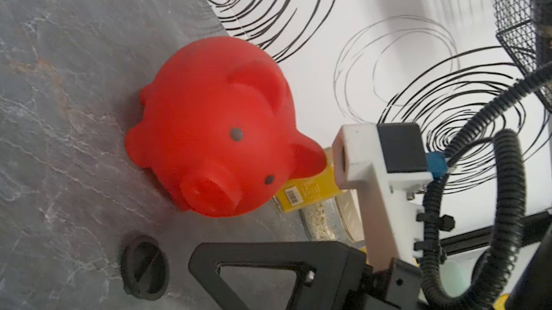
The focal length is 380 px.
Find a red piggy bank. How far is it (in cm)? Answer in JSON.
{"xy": [220, 143], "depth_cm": 21.2}
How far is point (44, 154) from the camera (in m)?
0.194
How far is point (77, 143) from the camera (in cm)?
21.6
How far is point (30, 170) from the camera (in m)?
0.185
